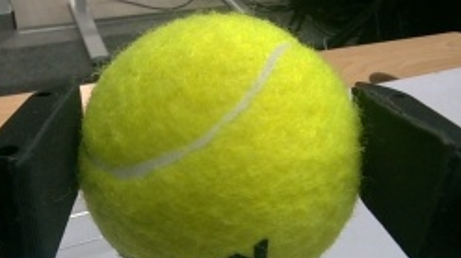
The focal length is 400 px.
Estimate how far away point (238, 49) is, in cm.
8.6
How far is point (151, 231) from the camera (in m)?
0.09
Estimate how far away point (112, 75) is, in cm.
9.7
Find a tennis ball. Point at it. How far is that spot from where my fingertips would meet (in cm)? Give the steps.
Where the fingertips would meet: at (207, 127), depth ≈ 10.8 cm
Tennis ball: at (218, 153), depth ≈ 8.0 cm
Ahead = object depth - fingertip depth = 8.0 - 10.8 = -2.8 cm
Right of the fingertips ≈ 0.1 cm
Down from the fingertips ≈ 0.6 cm
Straight-line distance = √(ahead² + right² + down²) = √((-2.8)² + 0.1² + 0.6²) = 2.9 cm
